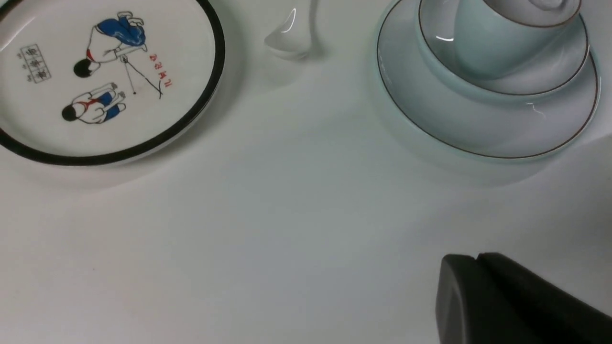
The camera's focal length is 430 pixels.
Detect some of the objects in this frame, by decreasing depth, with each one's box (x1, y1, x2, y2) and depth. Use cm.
white ceramic spoon: [264, 0, 313, 60]; 36.5 cm
white plate with black rim: [0, 0, 225, 166]; 33.9 cm
light blue saucer: [376, 0, 601, 160]; 33.8 cm
light blue bowl: [415, 0, 584, 104]; 30.9 cm
light blue cup: [454, 0, 581, 79]; 29.2 cm

